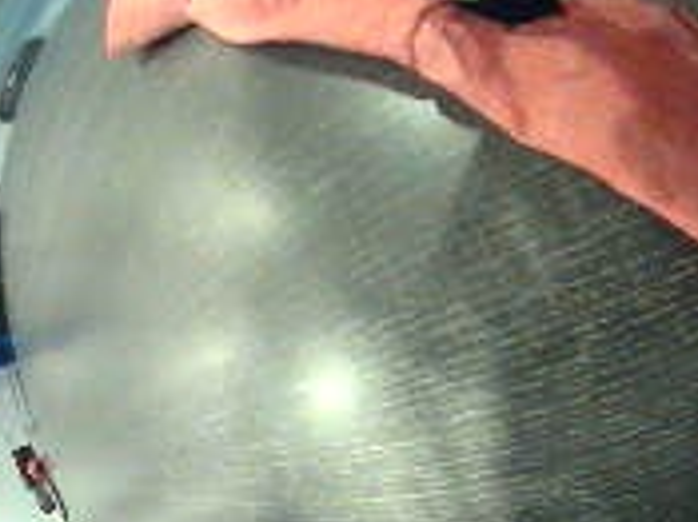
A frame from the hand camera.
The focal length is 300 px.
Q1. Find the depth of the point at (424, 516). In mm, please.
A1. 52 mm

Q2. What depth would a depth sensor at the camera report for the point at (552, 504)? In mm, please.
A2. 41 mm

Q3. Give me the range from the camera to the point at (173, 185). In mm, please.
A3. 92 mm

